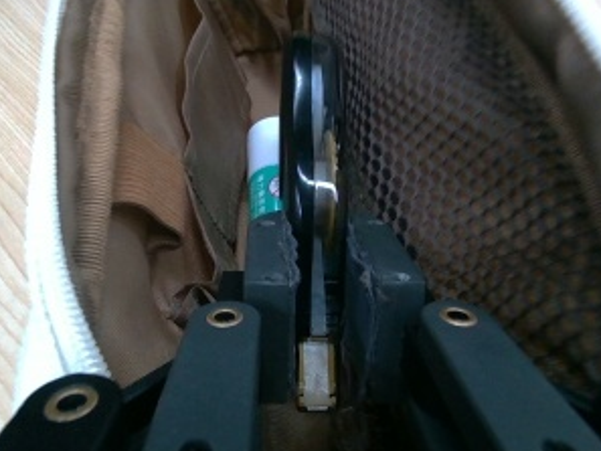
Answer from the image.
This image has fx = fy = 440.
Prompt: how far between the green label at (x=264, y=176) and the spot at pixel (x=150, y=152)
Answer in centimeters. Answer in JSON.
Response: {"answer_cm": 7.3}

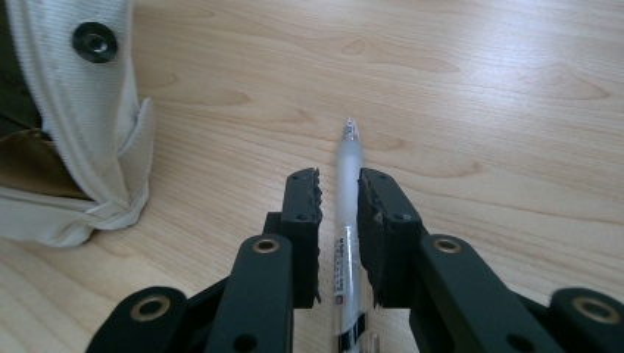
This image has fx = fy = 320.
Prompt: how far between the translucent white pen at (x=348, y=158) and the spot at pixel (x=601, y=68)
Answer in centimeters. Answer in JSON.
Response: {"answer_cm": 14.1}

